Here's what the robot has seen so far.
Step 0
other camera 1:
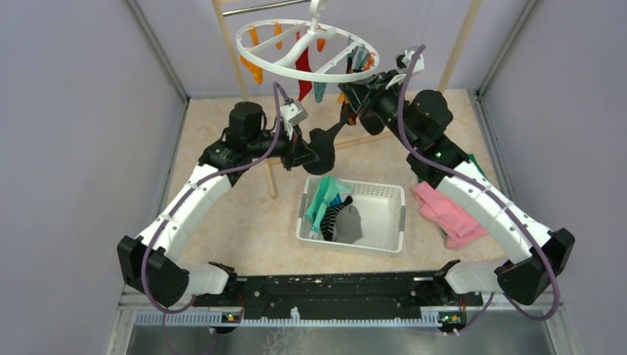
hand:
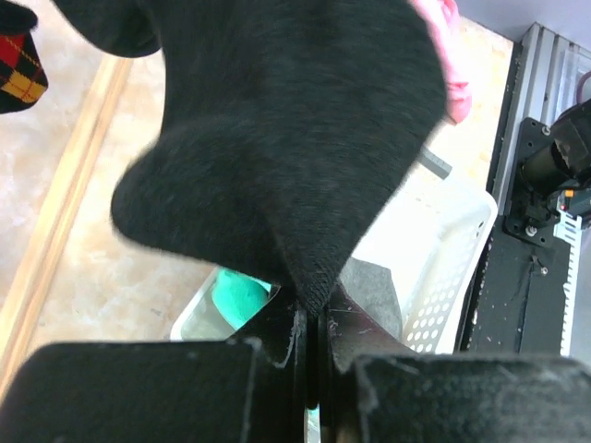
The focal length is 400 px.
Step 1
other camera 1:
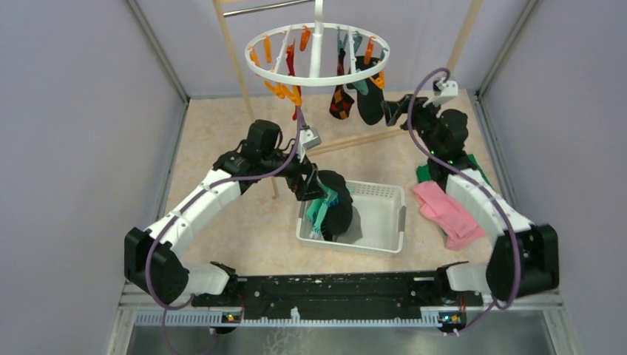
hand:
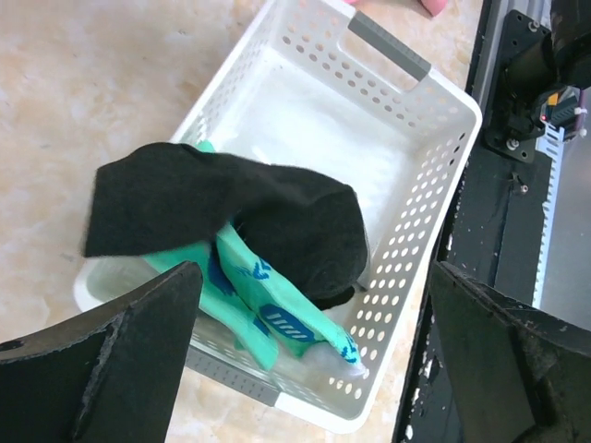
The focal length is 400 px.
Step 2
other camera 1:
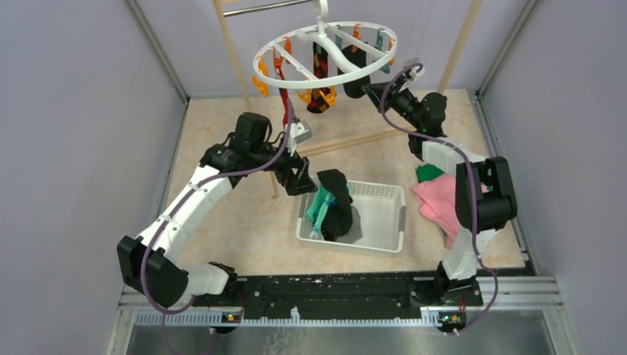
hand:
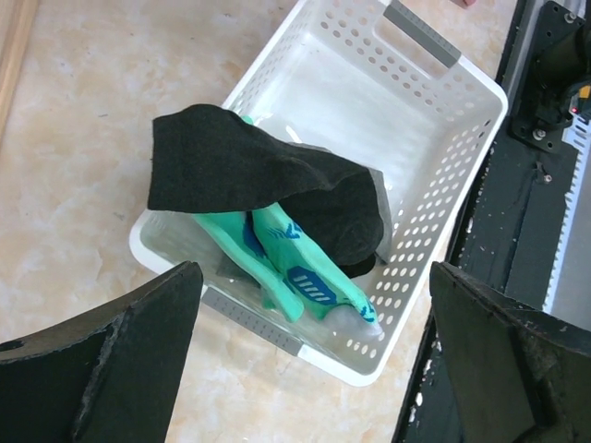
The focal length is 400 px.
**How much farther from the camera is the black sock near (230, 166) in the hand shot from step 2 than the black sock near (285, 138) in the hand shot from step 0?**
156 mm

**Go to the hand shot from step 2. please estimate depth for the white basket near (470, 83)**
364 mm

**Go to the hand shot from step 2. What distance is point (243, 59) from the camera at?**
397 mm

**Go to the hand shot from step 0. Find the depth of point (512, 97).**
613 mm

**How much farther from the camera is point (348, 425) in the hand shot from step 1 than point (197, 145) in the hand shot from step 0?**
165 mm

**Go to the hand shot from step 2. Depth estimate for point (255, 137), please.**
268 mm

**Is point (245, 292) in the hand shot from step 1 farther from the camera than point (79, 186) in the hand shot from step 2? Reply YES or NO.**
NO

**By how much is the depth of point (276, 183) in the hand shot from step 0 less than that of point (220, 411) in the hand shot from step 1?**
229 mm

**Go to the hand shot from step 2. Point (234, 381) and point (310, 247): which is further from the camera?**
Point (234, 381)

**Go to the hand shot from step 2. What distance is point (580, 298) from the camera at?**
445 mm

